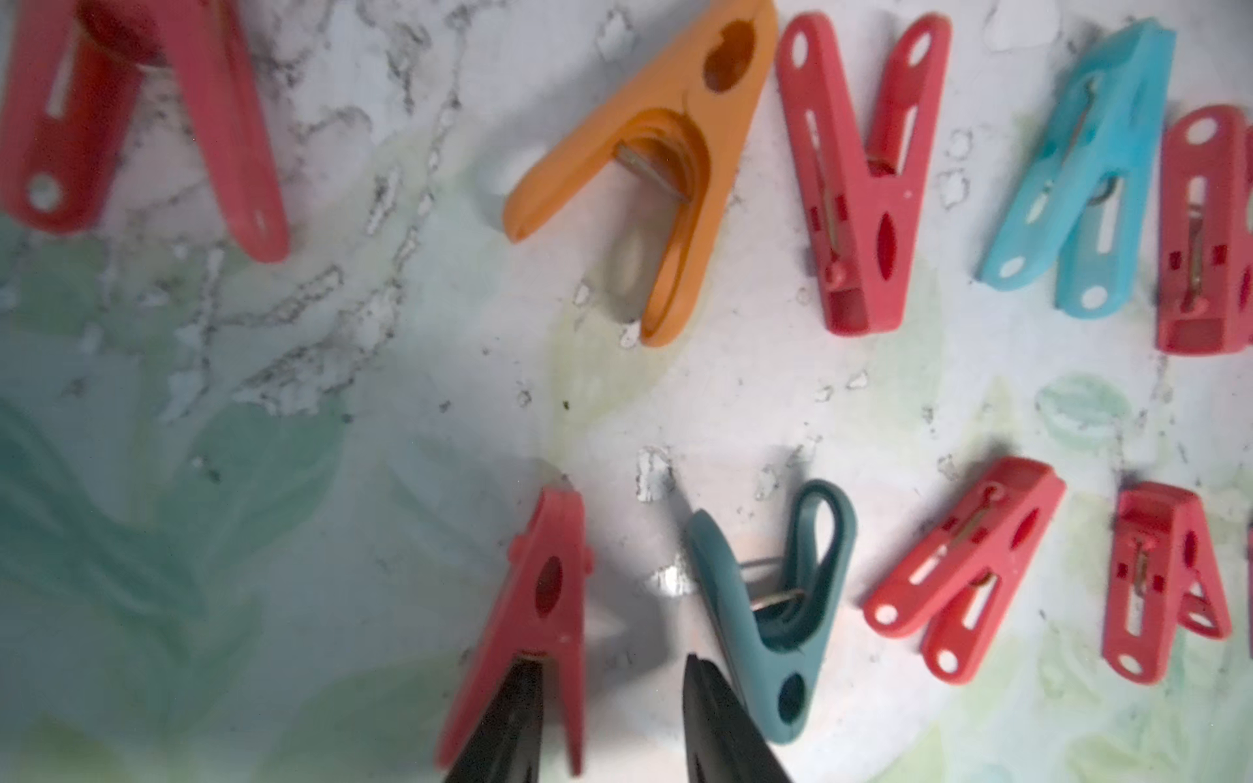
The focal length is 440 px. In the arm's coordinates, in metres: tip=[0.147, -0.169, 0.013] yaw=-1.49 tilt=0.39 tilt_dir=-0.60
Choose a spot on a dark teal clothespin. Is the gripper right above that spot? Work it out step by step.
Dark teal clothespin: pixel (776, 637)
Where the gripper would land: (609, 655)
Error right in the image ≈ 0.036 m
Error up in the image ≈ 0.005 m
Image right, in the arm's axes = (cos(yaw), sin(yaw)) = (cos(-1.49), sin(-1.49)) = (0.081, -0.997)
Image up, in the arm's axes = (-sin(yaw), cos(yaw)) = (0.997, 0.081)
Move = error right · image right + error up · image up = 0.036 · (0.081, -0.997) + 0.005 · (0.997, 0.081) = (0.008, -0.035) m
Target = tip + move = (0.147, -0.169) + (0.008, -0.035) = (0.155, -0.204) m
Distance to move = √(0.008² + (-0.035)²) = 0.036 m
Lined up (within 0.02 m)? 0.036 ≥ 0.02, so no
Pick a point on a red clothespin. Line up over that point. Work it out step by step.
Red clothespin: pixel (955, 580)
Where the gripper would land: (609, 655)
Error right in the image ≈ 0.081 m
Error up in the image ≈ 0.012 m
Image right, in the arm's axes = (cos(yaw), sin(yaw)) = (cos(-1.49), sin(-1.49)) = (0.081, -0.997)
Image up, in the arm's axes = (-sin(yaw), cos(yaw)) = (0.997, 0.081)
Move = error right · image right + error up · image up = 0.081 · (0.081, -0.997) + 0.012 · (0.997, 0.081) = (0.019, -0.080) m
Target = tip + move = (0.147, -0.169) + (0.019, -0.080) = (0.166, -0.249) m
Distance to move = √(0.019² + (-0.080)²) = 0.082 m
Lined up already (within 0.02 m)? 0.082 ≥ 0.02, so no
